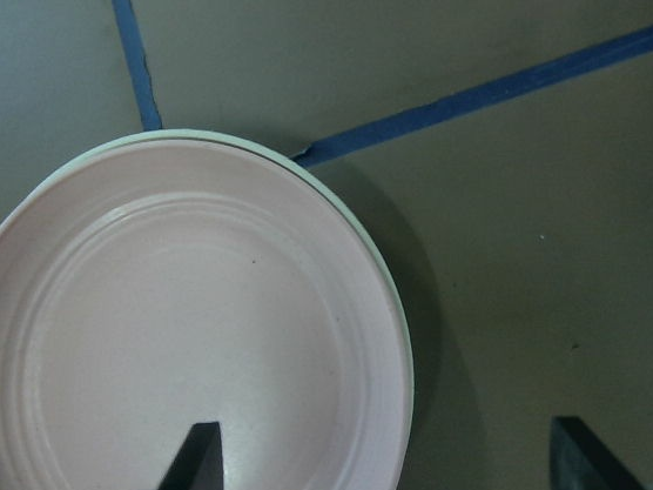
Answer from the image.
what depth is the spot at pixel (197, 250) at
~9.8 inches
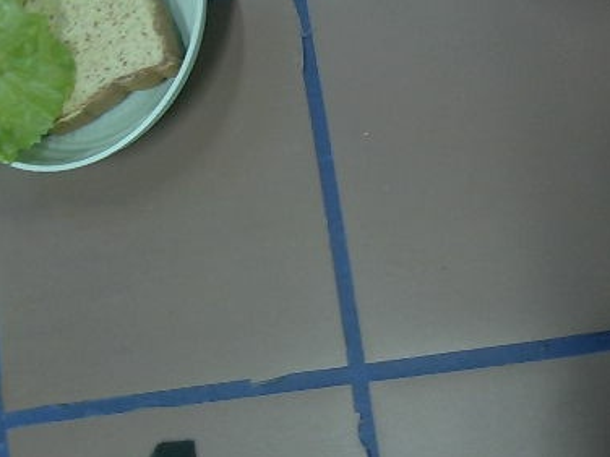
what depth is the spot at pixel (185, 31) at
~18.0 inches
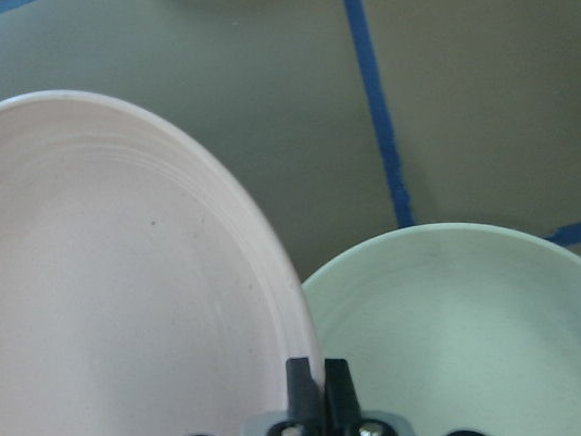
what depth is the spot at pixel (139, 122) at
~6.5 inches
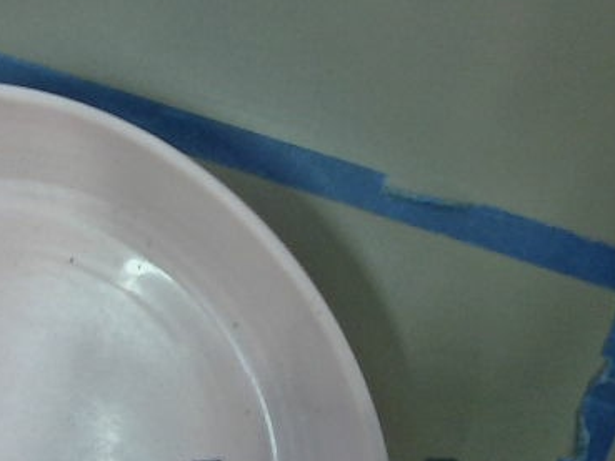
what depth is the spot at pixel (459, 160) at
~7.1 inches
